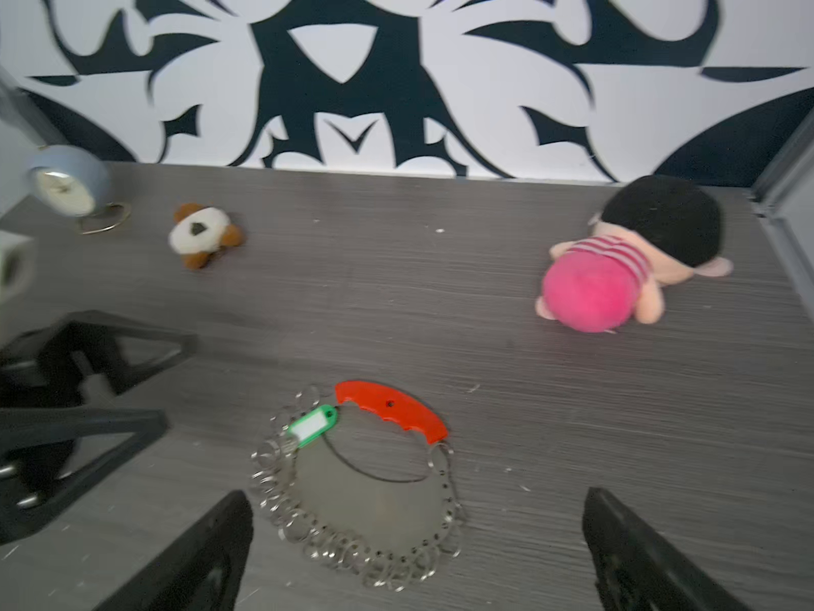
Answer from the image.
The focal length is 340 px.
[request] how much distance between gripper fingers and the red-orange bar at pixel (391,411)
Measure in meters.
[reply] Roughly 0.235 m
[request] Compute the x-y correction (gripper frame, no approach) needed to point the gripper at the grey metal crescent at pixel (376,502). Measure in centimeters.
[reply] Left by 3.4 cm, then down by 17.6 cm
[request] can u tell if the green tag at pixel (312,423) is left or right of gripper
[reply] Left
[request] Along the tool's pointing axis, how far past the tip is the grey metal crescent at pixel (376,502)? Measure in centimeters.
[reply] Roughly 12.6 cm
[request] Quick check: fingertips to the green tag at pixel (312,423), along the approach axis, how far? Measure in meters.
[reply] Roughly 0.181 m
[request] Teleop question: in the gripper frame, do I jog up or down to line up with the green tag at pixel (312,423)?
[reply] Down
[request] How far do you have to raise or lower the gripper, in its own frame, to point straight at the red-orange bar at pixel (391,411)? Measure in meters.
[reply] Down by 0.139 m
